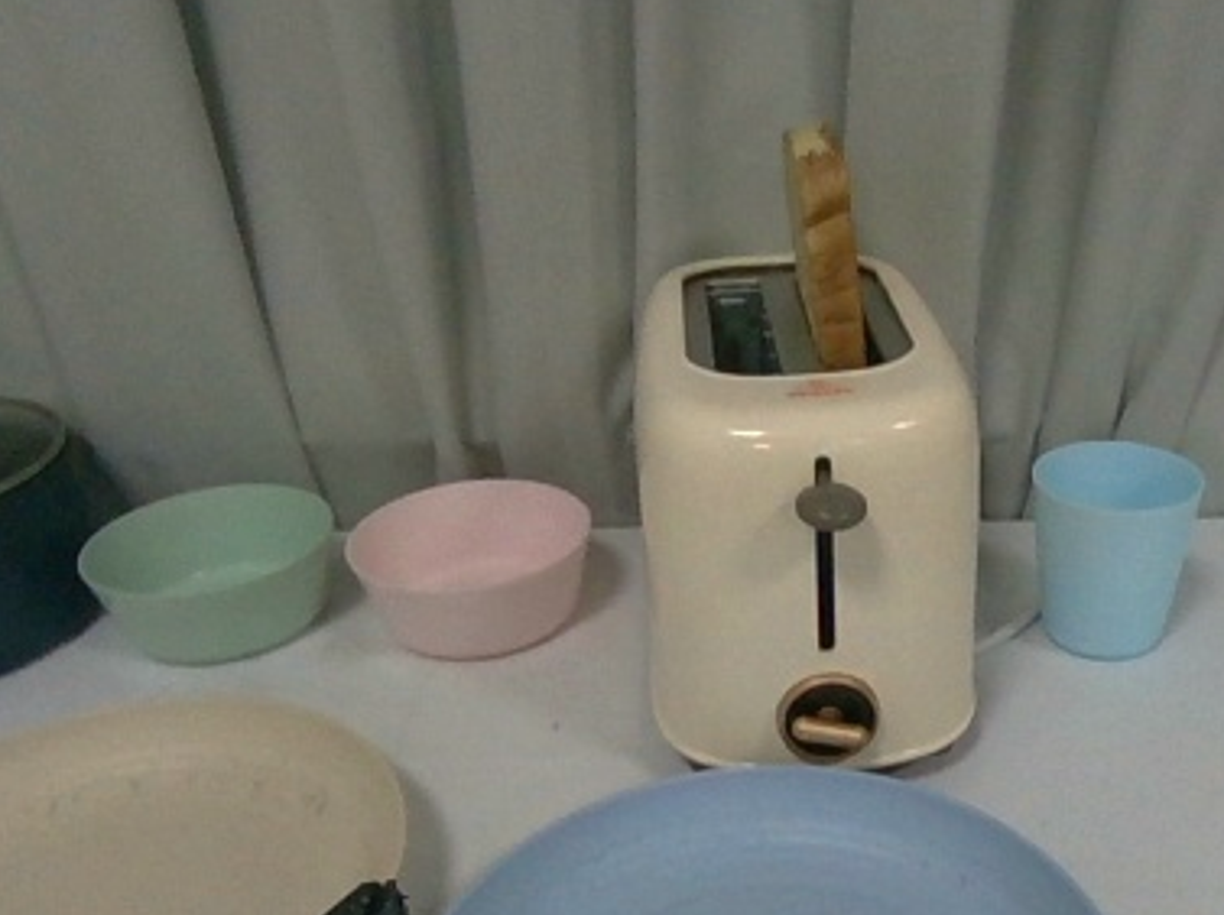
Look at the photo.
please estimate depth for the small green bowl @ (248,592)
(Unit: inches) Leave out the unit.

23.7

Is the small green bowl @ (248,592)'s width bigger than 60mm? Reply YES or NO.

YES.

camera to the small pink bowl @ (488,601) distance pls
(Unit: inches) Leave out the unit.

23.4

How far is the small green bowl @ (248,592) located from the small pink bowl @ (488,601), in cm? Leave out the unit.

11.5

